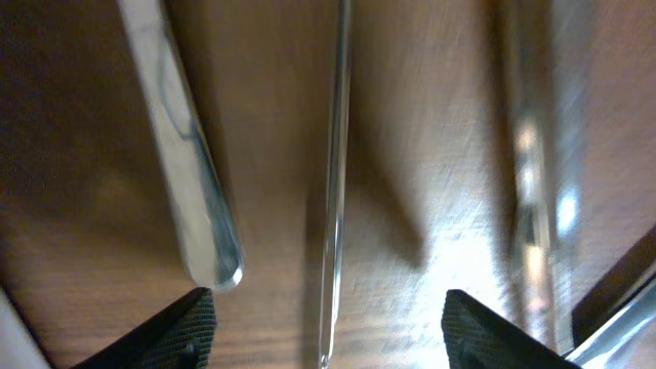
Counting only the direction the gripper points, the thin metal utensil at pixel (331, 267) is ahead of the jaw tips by 2 centimetres.
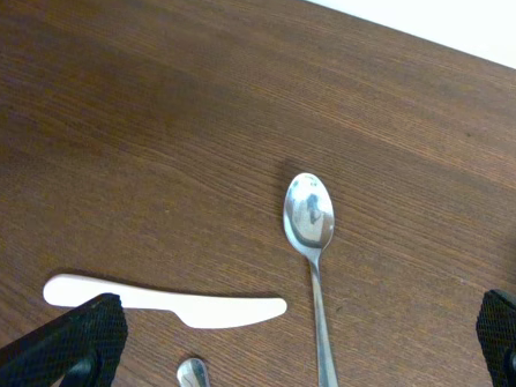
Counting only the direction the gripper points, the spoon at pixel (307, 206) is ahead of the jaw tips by 19 centimetres.
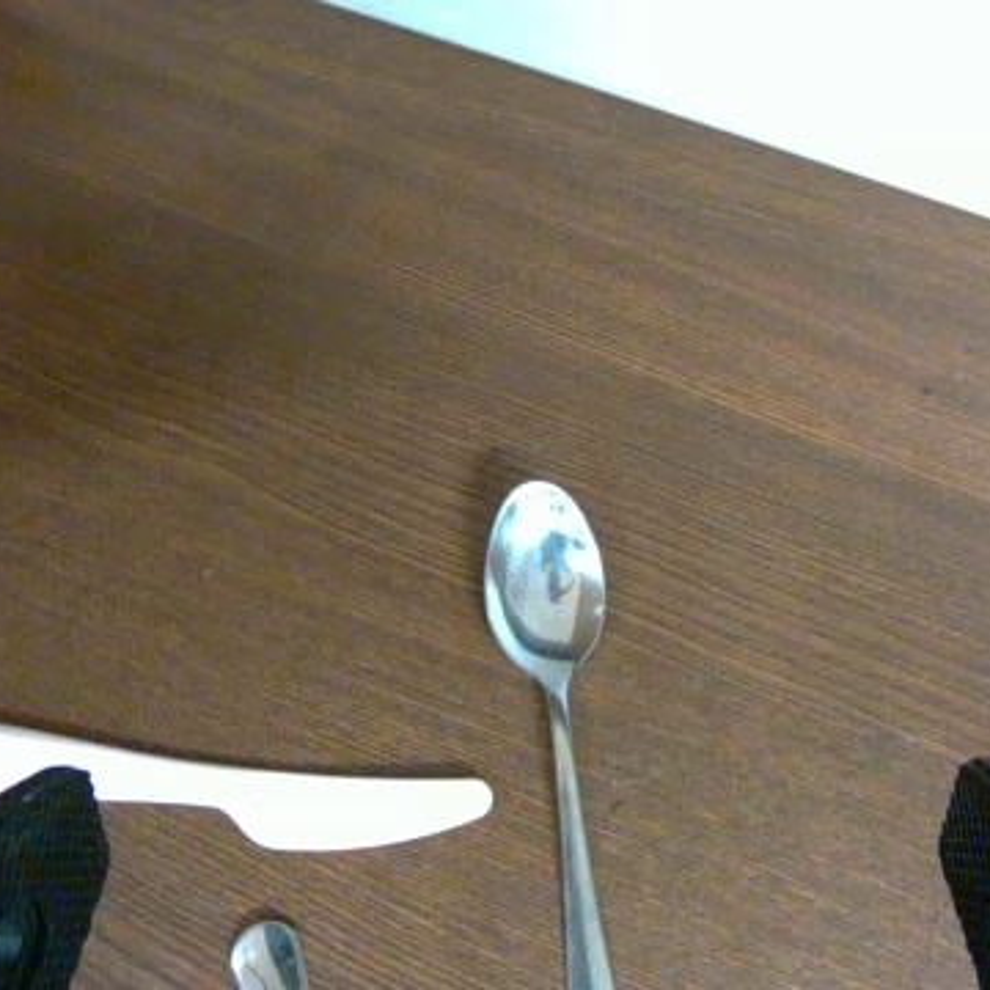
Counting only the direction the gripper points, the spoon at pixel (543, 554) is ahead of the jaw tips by 19 centimetres.
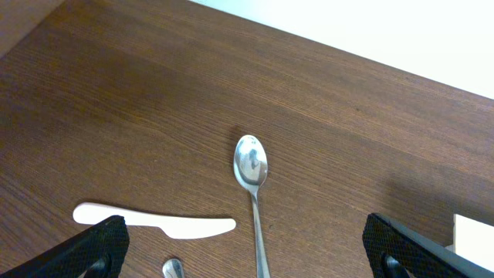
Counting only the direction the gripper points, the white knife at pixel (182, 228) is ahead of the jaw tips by 13 centimetres.
